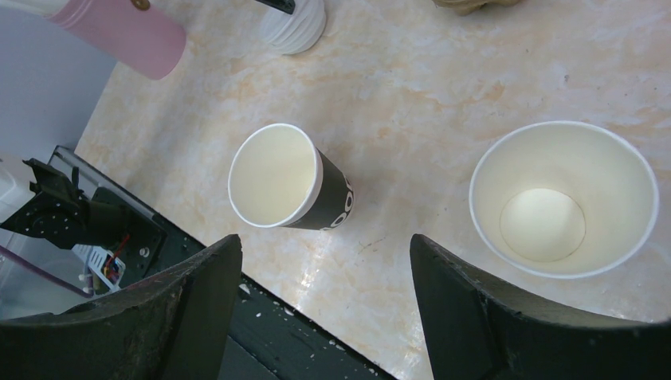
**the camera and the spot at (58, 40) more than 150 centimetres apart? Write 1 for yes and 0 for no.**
0

